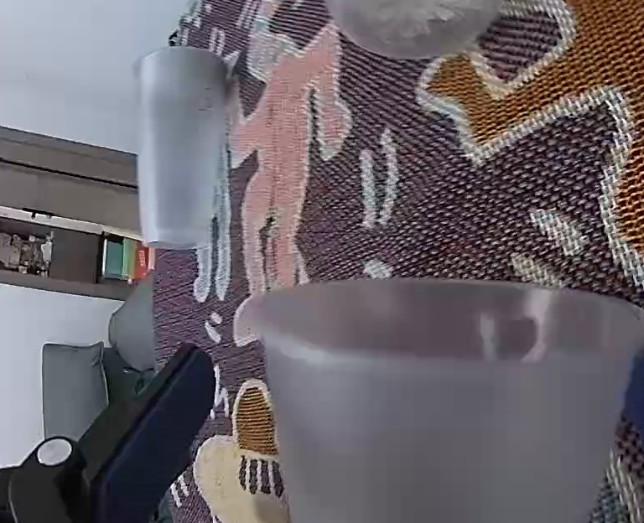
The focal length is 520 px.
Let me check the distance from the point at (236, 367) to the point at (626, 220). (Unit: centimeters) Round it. 27 cm.
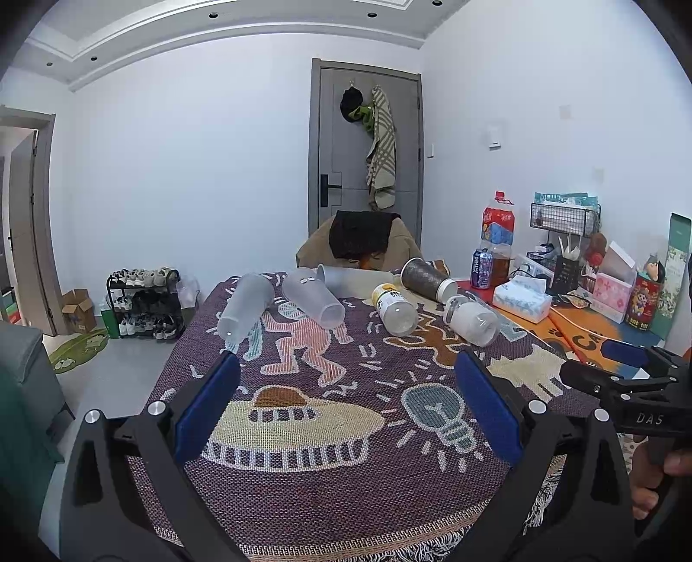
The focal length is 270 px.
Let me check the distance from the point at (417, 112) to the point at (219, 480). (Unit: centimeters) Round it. 236 cm.
